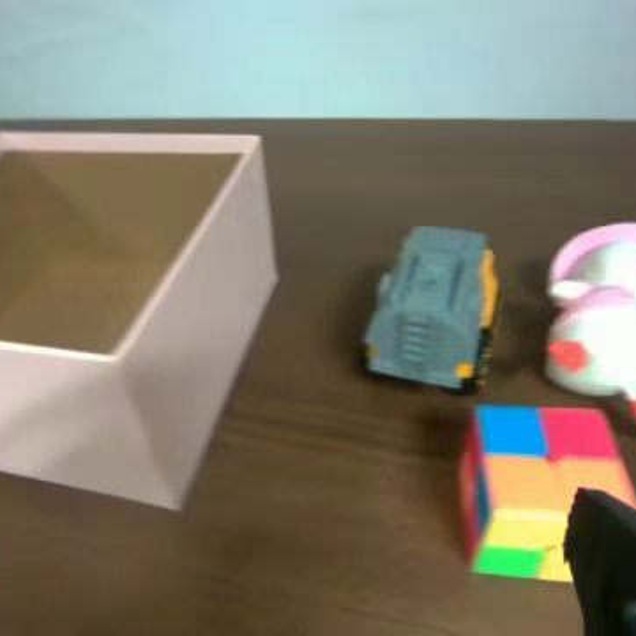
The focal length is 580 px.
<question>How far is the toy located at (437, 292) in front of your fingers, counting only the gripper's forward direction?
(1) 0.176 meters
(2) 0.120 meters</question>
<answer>1</answer>
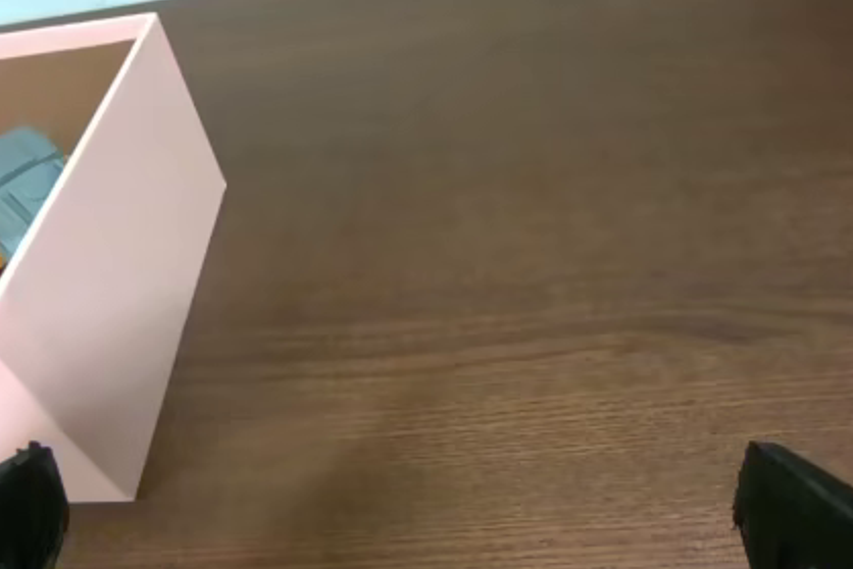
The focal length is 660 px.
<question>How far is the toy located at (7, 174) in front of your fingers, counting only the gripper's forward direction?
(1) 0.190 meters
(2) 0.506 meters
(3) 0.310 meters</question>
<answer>1</answer>
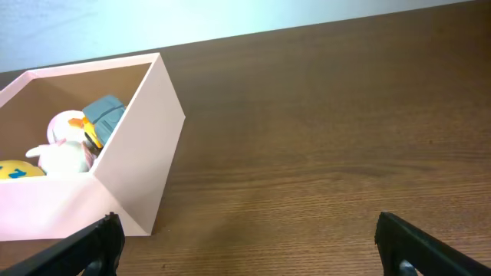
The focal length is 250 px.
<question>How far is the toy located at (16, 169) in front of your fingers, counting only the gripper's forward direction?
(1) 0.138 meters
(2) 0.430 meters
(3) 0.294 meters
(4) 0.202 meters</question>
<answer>1</answer>
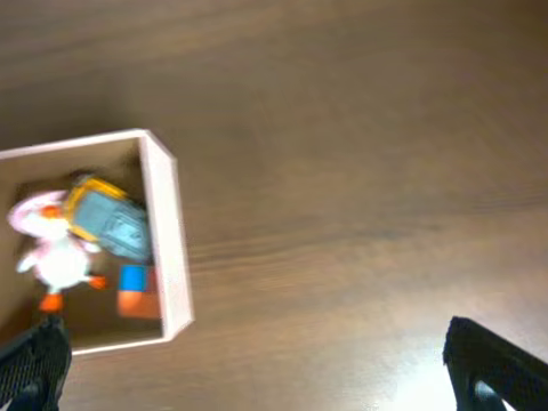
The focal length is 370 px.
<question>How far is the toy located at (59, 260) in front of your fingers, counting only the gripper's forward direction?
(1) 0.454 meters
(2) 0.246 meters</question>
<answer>2</answer>
